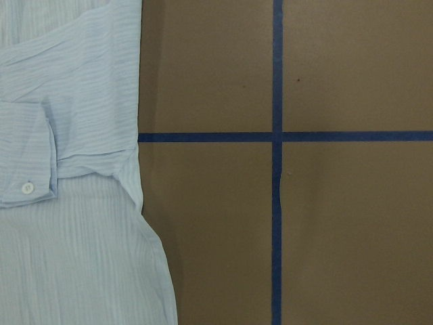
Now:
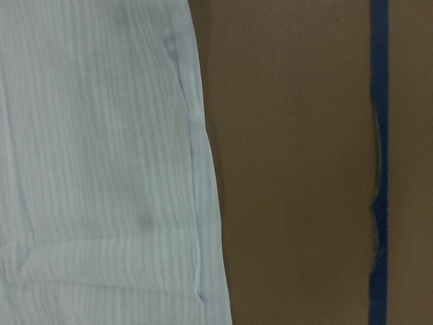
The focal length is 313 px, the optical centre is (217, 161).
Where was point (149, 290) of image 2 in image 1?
out of view
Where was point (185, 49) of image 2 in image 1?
[166, 294]
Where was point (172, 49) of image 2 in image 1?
[159, 294]
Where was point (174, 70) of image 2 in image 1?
[159, 306]
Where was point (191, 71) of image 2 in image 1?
[169, 308]
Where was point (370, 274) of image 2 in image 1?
out of view
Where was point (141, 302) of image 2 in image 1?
out of view
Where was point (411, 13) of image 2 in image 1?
[294, 286]
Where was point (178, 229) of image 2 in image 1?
out of view
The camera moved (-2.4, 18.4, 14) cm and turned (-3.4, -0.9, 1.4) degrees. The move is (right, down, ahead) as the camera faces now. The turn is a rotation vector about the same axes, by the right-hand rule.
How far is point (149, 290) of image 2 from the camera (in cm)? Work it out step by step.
Match in image 1: out of view, so can't triangulate
Depth by eye ≈ 19.4 cm
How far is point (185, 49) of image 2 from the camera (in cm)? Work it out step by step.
Match in image 1: (166, 294)
Lens distortion: small
Corrected for the turn = (166, 294) rotated by (3.4, 0.9, -1.4) degrees = (175, 273)
Shift in y = 273 − 49 = 224 px
Pixels from centre = 273 − 161 = 112 px
Depth = (focal length × move down − pixels from centre × move ahead) ÷ shift = (313 × 18.4 − 112 × 14) ÷ 224 = (5759.2 − 1568) ÷ 224 = 4191.2 ÷ 224 = 18.7 cm
